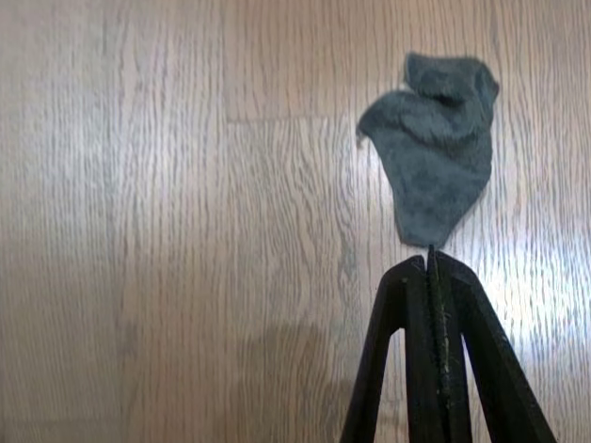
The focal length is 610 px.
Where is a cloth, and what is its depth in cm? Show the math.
Location: (438, 150)
Endpoints: (374, 146), (491, 156)
Span in the image = √((491 − 374)² + (156 − 146)²) = 117 px
Physical span ≈ 11.7 cm
Distance from the camera = focal length × physical span ÷ span in the image = 610 × 11.7 ÷ 117 = 61.0 cm
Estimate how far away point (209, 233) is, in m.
0.61
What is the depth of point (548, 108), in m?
0.60
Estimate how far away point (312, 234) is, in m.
0.60
